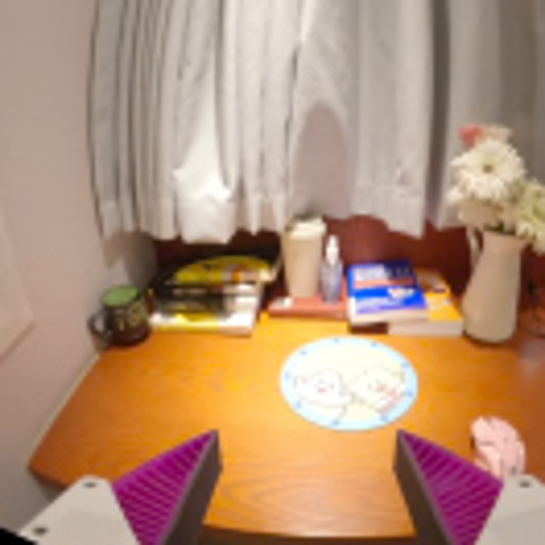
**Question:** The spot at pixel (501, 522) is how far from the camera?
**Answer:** approximately 6.4 cm

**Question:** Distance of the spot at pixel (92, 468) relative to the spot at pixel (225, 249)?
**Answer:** approximately 56.2 cm

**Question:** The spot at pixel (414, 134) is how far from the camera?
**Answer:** approximately 53.9 cm

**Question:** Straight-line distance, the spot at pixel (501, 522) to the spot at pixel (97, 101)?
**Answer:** approximately 73.5 cm

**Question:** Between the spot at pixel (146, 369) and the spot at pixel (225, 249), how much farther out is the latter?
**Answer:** approximately 23.7 cm

